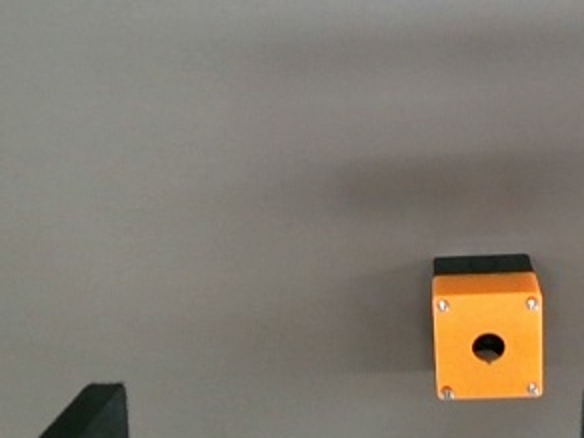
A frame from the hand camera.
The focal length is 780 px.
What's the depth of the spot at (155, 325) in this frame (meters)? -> 0.628 meters from the camera.
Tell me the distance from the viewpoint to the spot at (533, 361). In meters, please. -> Estimated at 0.520 meters.
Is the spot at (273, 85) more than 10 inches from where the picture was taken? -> Yes
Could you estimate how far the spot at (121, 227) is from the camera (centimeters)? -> Maybe 60.1 centimeters.
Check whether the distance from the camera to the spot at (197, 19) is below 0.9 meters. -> Yes
